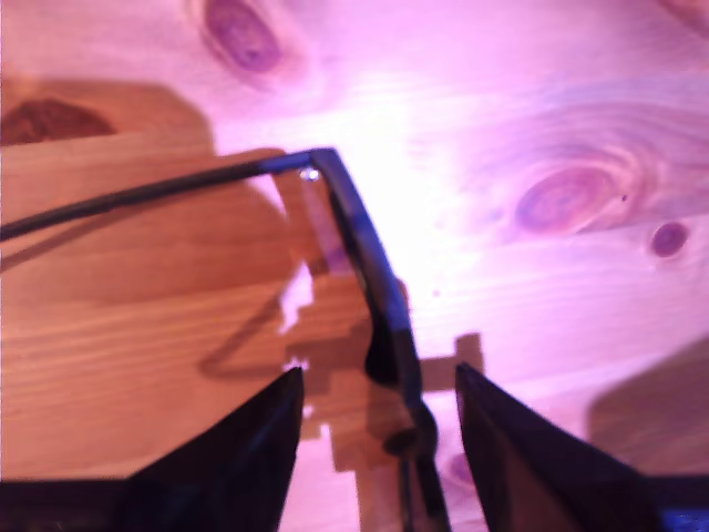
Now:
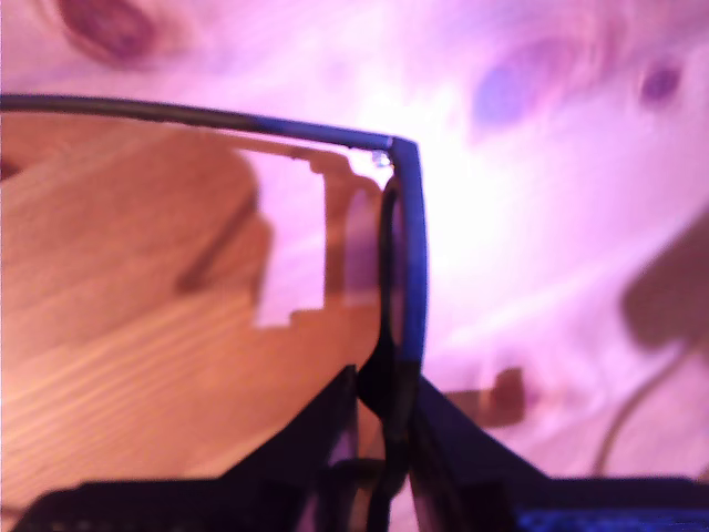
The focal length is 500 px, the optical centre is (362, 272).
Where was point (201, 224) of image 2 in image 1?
[257, 231]
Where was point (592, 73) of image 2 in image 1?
[620, 211]
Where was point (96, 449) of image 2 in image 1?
[81, 409]
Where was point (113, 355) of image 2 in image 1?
[133, 324]
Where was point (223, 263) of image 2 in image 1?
[264, 271]
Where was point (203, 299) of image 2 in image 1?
[234, 298]
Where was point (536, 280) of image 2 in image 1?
[526, 370]
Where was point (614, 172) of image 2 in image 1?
[614, 297]
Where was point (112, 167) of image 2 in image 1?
[197, 157]
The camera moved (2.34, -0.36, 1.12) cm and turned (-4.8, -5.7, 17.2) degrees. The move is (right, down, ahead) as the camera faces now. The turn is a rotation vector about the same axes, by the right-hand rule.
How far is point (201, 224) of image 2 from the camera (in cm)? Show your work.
Same point in image 1: (257, 231)
Lens distortion: small
Without the rotation = (257, 231) rotated by (4.8, 5.7, -17.2) degrees = (293, 215)
Shift in x = 293 - 201 = 92 px
Pixels from centre = 293 - 362 = -69 px
Depth = (focal length * move right - pixels from centre * move ahead) / shift = (500 * 2.34 - (-69) * 1.12) / 92 = (1170 - (-77.28)) / 92 = 1247.28 / 92 = 13.6 cm
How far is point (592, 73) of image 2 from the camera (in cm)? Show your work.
Same point in image 1: (620, 211)
Lens distortion: small
Without the rotation = (620, 211) rotated by (4.8, 5.7, -17.2) degrees = (653, 76)
Shift in x = 653 - 592 = 61 px
Pixels from centre = 653 - 362 = 291 px
Depth = (focal length * move right - pixels from centre * move ahead) / shift = (500 * 2.34 - 291 * 1.12) / 61 = (1170 - 325.92) / 61 = 844.08 / 61 = 13.8 cm
